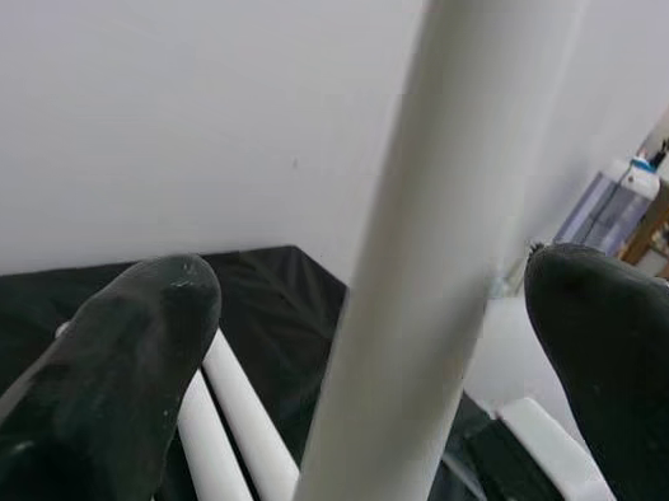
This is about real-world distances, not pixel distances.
The spot at pixel (x=425, y=108) is how far from the spot at pixel (x=358, y=333)?
1.7 in

How far does the leg at (x=422, y=248) lie from the point of view of this shot?
3.5 in

Work out how far the leg at (x=422, y=248) is from the spot at pixel (x=597, y=272).
1.2 in

